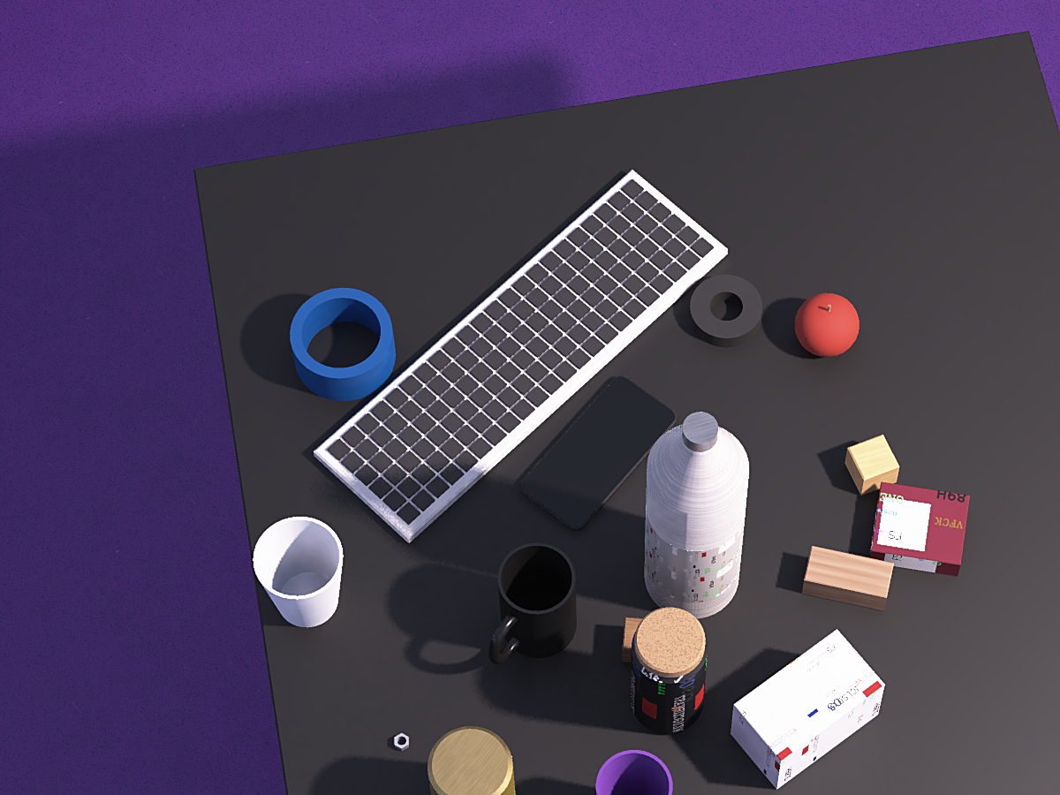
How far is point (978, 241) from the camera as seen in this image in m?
2.922

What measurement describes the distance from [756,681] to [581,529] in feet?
0.723

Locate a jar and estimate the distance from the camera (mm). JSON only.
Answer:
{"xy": [668, 670], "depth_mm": 2567}

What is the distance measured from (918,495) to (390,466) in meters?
0.495

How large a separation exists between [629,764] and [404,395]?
448mm

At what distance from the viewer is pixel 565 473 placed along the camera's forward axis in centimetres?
281.1

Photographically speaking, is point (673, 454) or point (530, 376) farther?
point (530, 376)

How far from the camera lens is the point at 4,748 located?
363.6 centimetres

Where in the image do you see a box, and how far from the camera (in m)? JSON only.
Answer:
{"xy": [919, 528], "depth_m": 2.755}

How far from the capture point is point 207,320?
3.897 meters

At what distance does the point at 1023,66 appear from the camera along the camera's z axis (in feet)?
9.882

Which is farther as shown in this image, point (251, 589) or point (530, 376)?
point (251, 589)

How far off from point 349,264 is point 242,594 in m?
0.896

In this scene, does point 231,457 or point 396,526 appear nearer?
point 396,526

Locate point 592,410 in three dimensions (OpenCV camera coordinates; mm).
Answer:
(59, 12, 2840)

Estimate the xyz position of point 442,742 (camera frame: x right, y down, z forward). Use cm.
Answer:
(-7.6, 29.9, 258.5)

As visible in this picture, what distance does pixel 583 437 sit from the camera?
111.31 inches

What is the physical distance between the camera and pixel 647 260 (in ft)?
9.534

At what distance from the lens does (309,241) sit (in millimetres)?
2941
